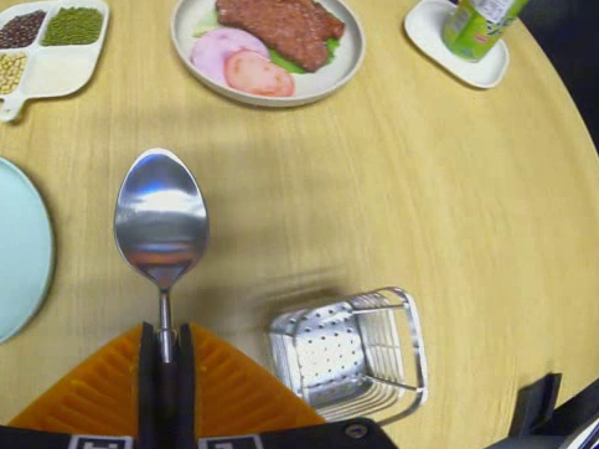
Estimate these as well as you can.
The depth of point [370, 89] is 40 centimetres.
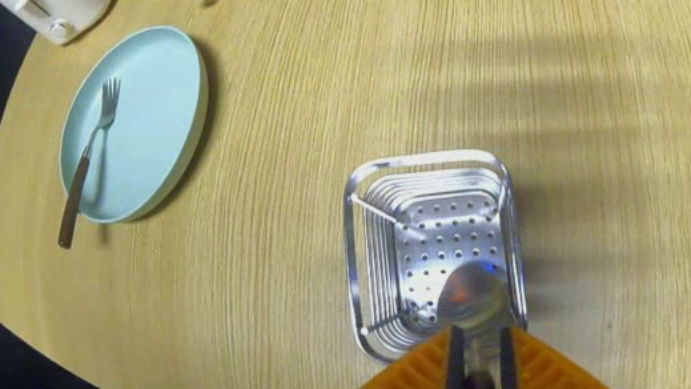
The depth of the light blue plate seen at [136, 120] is 39 centimetres.
